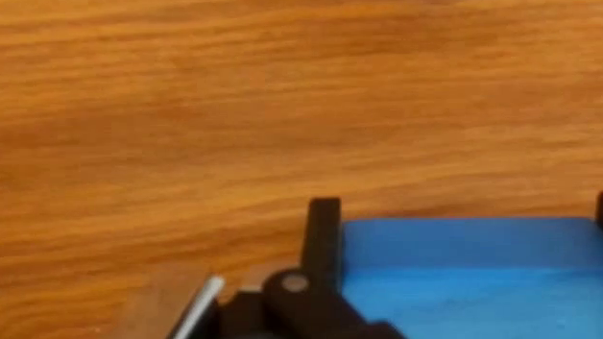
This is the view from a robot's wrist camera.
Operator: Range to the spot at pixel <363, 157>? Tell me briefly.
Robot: About 22.7 cm.
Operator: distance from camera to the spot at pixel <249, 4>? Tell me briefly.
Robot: Close to 21.2 cm.
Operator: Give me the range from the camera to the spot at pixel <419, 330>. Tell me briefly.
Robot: Looks like 14.5 cm.
